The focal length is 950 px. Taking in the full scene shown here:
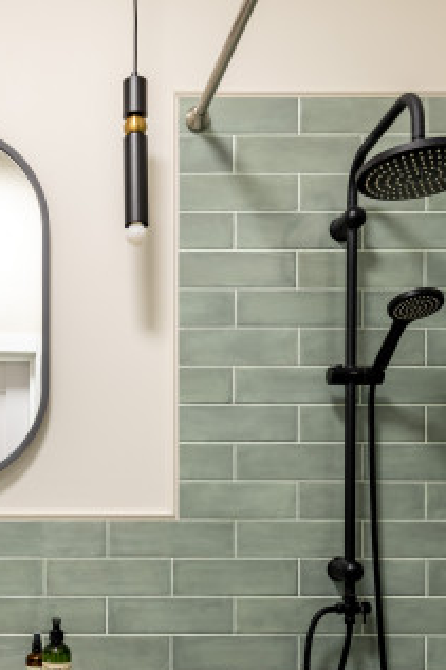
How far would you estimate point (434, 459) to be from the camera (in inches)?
84.5

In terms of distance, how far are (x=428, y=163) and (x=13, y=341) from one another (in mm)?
956

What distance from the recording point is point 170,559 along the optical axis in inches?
80.7

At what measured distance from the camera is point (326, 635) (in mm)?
2058

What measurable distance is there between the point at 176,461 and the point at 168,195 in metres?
0.60

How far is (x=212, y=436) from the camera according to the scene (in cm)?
211

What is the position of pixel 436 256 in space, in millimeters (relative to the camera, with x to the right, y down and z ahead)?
(475, -165, 2223)

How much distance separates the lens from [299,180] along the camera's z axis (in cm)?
223

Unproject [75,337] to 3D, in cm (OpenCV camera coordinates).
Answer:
(-33, 1, 214)

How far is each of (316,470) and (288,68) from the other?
904mm

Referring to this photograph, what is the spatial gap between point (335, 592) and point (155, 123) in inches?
44.3

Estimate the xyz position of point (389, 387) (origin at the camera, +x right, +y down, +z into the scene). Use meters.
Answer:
(0.37, 0.12, 2.17)

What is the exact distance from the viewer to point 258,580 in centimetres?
206

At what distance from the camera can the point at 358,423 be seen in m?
2.15

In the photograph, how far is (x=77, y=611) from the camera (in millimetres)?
2005

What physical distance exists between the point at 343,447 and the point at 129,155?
784mm

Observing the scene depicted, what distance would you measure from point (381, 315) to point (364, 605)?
2.12 feet

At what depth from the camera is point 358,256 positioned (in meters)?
2.19
